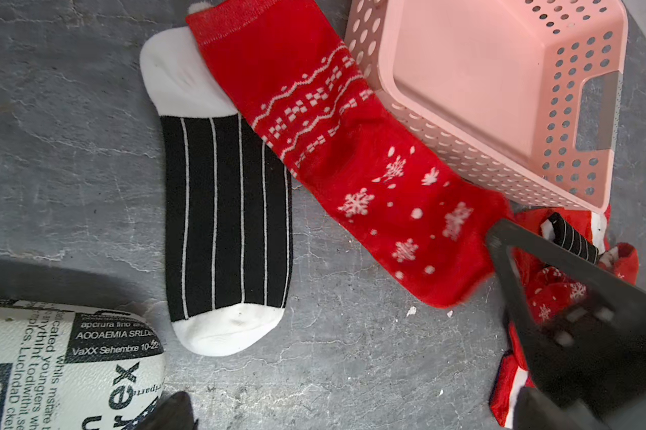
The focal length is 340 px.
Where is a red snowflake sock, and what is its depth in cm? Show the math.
Position in the image: (418, 215)
Edges: (225, 1), (483, 277)
Size in the image = √((483 - 225)² + (277 - 1)²) = 378 px
Actual size ≈ 21.3 cm
Distance from the camera = focal length × actual size / size in the image = 340 × 21.3 / 378 = 19.2 cm
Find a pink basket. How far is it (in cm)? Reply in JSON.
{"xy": [479, 40], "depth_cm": 35.0}
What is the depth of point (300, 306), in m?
0.253
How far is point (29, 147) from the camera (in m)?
0.171
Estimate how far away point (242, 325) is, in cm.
21.1
